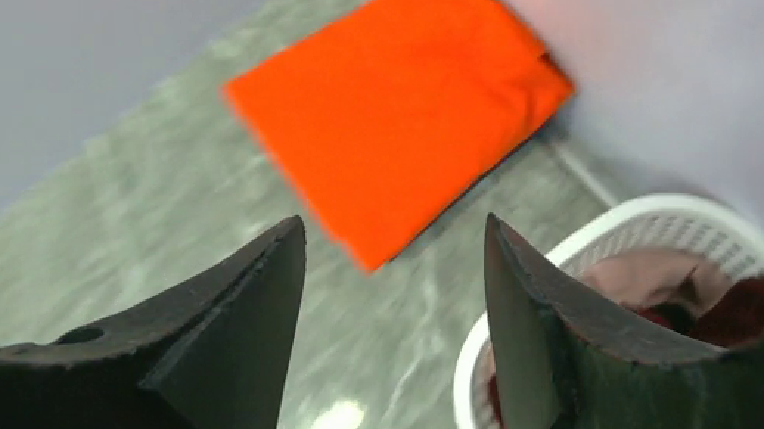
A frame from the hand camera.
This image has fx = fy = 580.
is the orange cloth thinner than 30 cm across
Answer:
Yes.
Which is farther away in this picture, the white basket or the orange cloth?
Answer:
The orange cloth.
